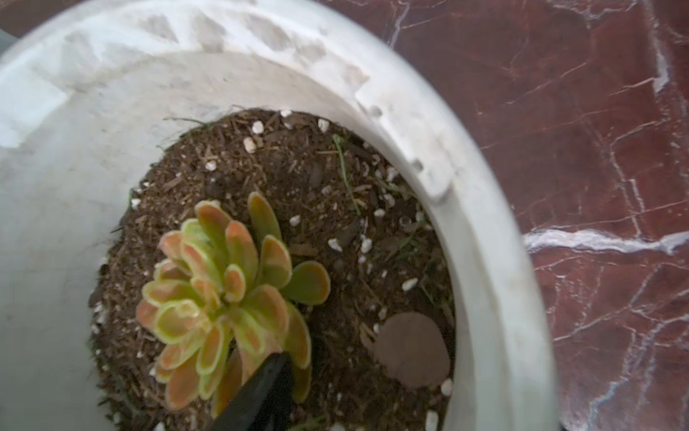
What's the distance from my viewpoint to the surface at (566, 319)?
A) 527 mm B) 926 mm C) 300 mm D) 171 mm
D) 171 mm
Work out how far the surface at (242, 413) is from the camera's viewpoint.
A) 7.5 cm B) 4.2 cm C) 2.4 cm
A) 7.5 cm
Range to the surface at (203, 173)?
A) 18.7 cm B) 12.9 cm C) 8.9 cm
B) 12.9 cm
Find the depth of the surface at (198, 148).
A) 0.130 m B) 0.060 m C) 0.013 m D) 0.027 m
A) 0.130 m
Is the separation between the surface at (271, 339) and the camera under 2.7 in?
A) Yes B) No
B) No
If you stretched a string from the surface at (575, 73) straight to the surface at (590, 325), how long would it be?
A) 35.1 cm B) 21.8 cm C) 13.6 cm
C) 13.6 cm
